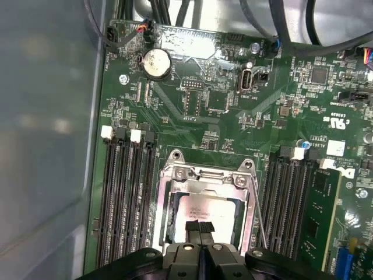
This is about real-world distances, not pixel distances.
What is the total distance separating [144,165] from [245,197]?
0.269ft

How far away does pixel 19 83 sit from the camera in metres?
0.10

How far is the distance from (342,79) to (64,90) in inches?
7.76

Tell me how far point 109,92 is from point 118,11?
6.8 cm

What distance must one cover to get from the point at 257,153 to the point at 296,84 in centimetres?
6.1

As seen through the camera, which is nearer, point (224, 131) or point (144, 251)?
point (144, 251)

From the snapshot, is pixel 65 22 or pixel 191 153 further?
pixel 191 153

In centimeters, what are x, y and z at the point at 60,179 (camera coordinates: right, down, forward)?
(-7.7, 2.3, 13.9)

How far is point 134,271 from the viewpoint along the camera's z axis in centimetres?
9.4

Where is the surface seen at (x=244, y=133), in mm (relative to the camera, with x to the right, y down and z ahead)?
(45, -7, 180)

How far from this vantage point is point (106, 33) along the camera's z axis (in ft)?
0.54

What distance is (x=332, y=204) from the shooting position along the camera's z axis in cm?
15.1

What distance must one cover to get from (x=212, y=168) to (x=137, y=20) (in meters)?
0.14

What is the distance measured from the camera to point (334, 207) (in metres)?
0.15

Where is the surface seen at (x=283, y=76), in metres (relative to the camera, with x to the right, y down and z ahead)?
(0.075, -0.051, 0.177)

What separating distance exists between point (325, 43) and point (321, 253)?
0.532ft

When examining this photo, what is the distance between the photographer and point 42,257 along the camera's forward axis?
13.1 centimetres

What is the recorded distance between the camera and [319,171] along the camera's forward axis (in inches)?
6.64

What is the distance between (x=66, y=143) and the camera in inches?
5.58

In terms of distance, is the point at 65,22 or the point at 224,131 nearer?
the point at 65,22

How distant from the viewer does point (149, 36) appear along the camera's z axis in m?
0.17
